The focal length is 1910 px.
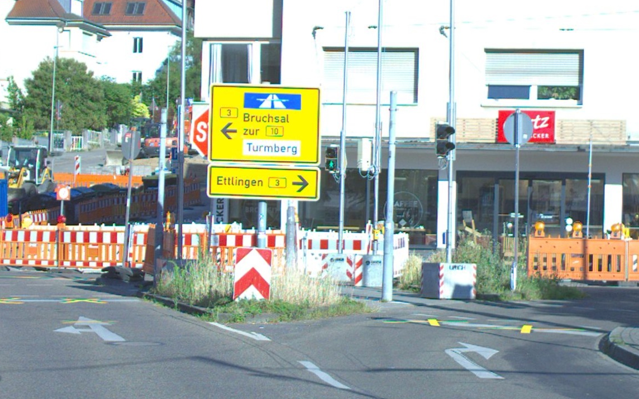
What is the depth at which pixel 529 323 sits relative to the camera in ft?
87.7

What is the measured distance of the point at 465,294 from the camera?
32644 millimetres

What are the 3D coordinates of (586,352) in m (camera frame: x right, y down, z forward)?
(3.02, 1.72, 21.64)

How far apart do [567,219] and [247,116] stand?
81.6ft

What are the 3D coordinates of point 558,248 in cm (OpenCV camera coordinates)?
(529, 107, 4234)

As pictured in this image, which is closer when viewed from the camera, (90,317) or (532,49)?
(90,317)

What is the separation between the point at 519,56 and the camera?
49.0m

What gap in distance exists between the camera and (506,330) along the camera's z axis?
83.6 ft

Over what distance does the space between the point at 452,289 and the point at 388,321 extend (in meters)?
6.00

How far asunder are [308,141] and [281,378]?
37.8 ft

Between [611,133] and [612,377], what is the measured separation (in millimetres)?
28843

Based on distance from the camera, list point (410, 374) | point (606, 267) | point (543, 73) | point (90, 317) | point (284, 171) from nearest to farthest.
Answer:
point (410, 374), point (90, 317), point (284, 171), point (606, 267), point (543, 73)

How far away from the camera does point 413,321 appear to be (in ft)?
87.8

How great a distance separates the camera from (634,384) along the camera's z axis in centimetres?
1791

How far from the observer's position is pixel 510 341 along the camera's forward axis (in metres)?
23.3

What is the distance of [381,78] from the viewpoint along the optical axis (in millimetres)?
49703

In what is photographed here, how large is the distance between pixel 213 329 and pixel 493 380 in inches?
291

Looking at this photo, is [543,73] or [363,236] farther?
[543,73]

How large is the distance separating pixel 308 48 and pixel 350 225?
4.70 meters

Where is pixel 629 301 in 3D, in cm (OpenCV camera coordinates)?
(548, 180, 3384)

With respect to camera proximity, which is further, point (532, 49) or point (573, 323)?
point (532, 49)

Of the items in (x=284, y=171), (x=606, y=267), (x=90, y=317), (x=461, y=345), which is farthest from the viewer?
(x=606, y=267)

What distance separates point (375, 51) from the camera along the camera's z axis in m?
49.7
